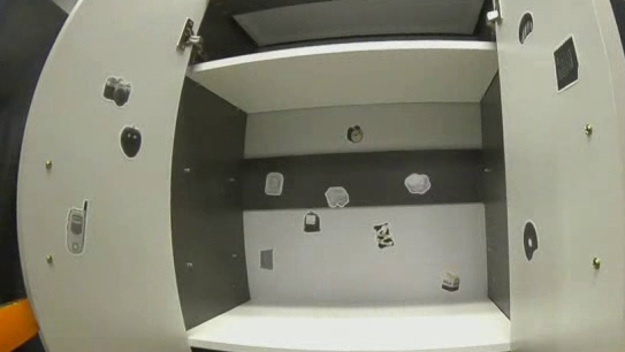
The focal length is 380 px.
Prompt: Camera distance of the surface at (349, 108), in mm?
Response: roughly 812 millimeters

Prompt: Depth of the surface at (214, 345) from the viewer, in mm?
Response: roughly 515 millimeters

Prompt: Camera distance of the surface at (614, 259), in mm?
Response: roughly 176 millimeters

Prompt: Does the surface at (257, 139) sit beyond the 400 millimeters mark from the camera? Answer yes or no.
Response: yes

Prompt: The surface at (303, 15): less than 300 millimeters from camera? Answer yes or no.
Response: no

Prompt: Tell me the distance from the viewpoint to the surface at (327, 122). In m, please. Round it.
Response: roughly 0.82 meters

